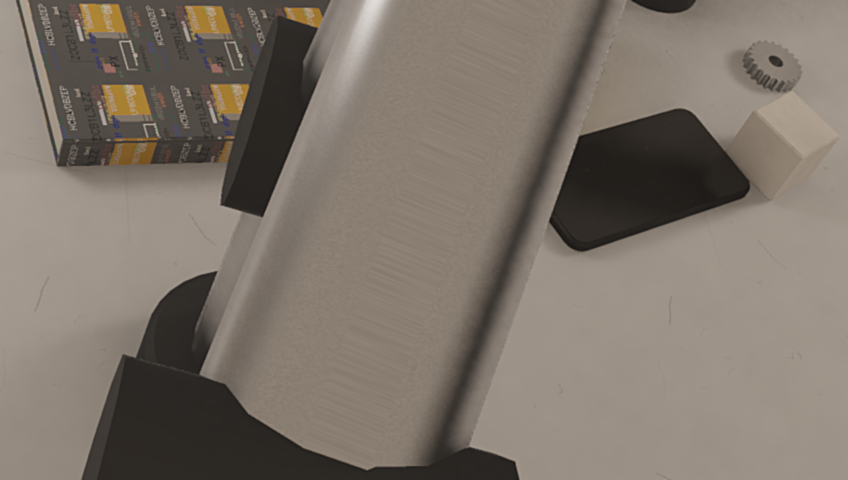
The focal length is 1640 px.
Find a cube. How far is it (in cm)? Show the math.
Pixel: (781, 145)
Opposite edges: (747, 178), (813, 111)
Apparent span = √((813 − 747)² + (178 − 111)²) = 94 px
Real span ≈ 6.1 cm
Distance from the camera = focal length × real span / apparent span = 1640 × 6.1 / 94 = 106.4 cm
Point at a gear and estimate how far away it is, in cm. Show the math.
Pixel: (772, 66)
Opposite edges: (747, 50), (796, 82)
Apparent span = √((796 − 747)² + (82 − 50)²) = 59 px
Real span ≈ 4.1 cm
Distance from the camera = focal length × real span / apparent span = 1640 × 4.1 / 59 = 114.0 cm
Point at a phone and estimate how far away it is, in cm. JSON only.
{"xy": [642, 179], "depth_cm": 102.9}
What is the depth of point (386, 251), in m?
0.35
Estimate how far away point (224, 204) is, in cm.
68.2
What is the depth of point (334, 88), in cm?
37.8
